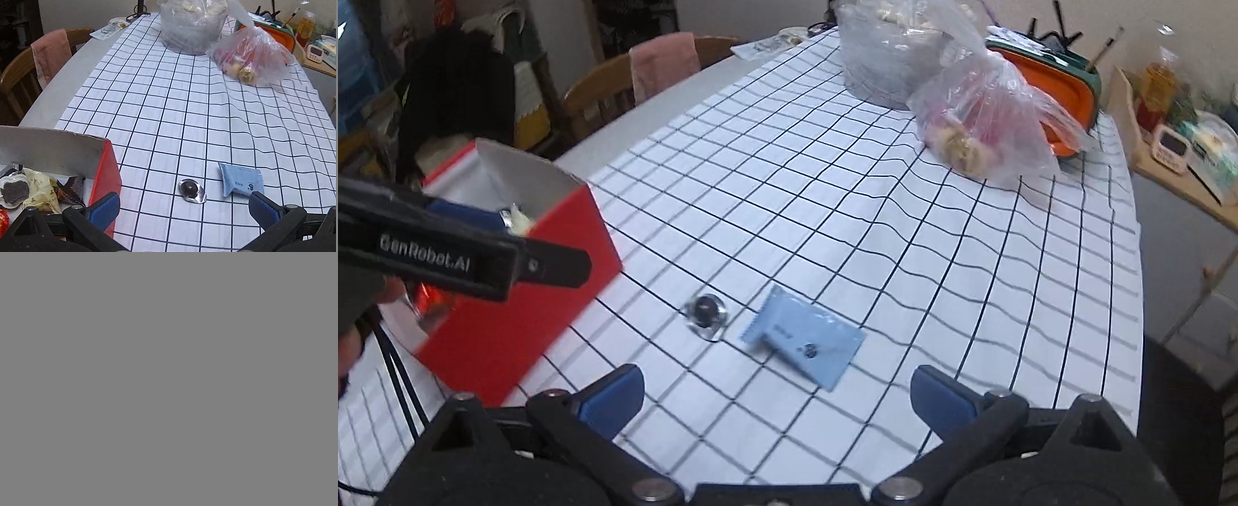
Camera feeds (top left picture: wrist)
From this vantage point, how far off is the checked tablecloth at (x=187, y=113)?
roughly 0.44 m

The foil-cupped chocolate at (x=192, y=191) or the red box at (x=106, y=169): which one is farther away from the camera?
the foil-cupped chocolate

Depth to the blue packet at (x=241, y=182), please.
roughly 0.32 m

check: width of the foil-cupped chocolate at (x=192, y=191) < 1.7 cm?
no

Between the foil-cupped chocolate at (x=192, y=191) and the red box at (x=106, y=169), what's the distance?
roughly 0.14 m

